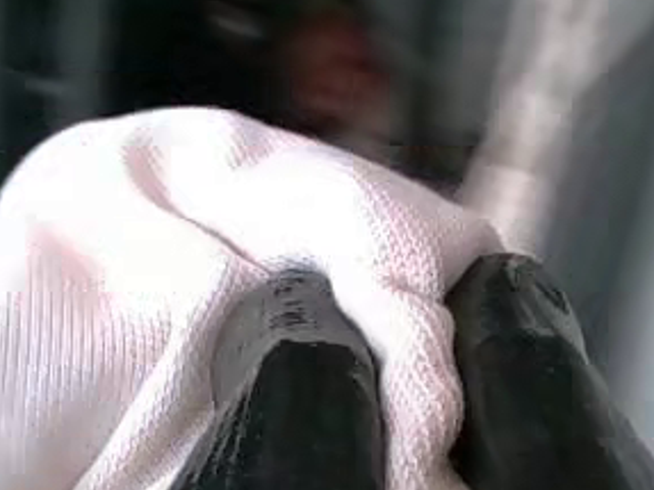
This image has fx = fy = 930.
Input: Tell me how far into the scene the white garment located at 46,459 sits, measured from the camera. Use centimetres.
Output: 9.1 cm
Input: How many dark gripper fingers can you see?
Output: Two
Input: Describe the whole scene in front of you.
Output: A bunched piece of white knitted fabric fills much of the view, with folds and fine ribbing on its left side. Two dark gripper fingers reach up from the bottom, with part of the fabric between them. The background is dark and blurry, with a pale slanted shape on the right and a faint reddish patch near the top.
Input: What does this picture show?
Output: It shows a close-up of crumpled white knit fabric at two dark gripper fingers, against a blurry background.
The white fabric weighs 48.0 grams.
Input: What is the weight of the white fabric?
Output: The white fabric weighs 48.0 grams.
